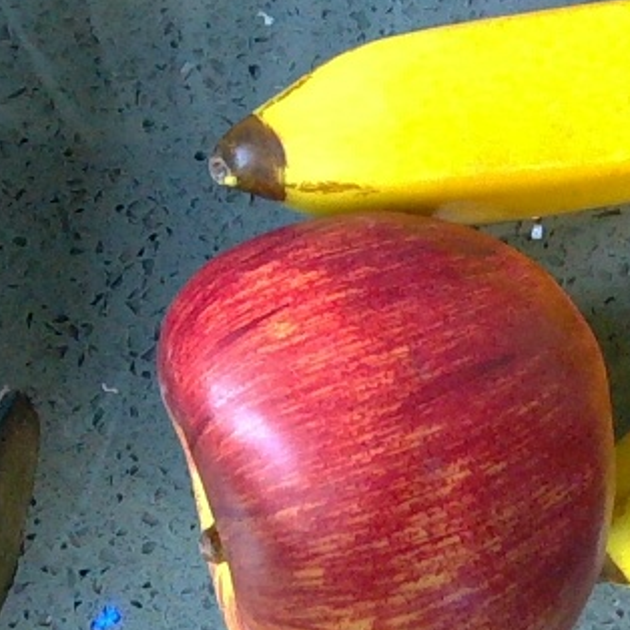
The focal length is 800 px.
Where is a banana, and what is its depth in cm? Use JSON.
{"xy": [614, 101], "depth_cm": 14.2}
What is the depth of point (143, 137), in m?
0.171
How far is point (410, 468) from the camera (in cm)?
9.5
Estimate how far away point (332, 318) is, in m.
0.103
